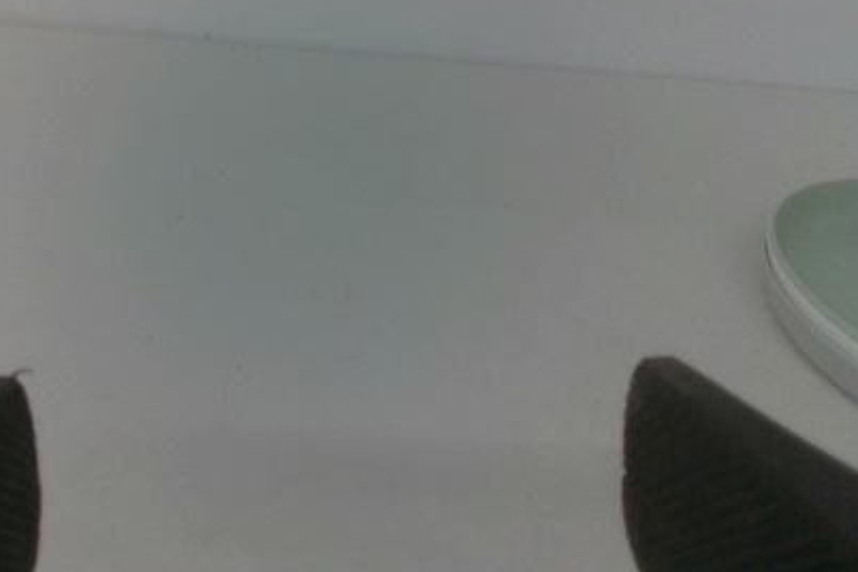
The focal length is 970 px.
Which way, and how far, should the hand shift sideways to be centered on the white bowl at [844, 366]?
A: 8 inches right B: 8 inches left

A

How far forward, along the gripper's axis, is the white bowl at [844, 366] from the tips of the jaws?
A: 5 inches B: 9 inches

B

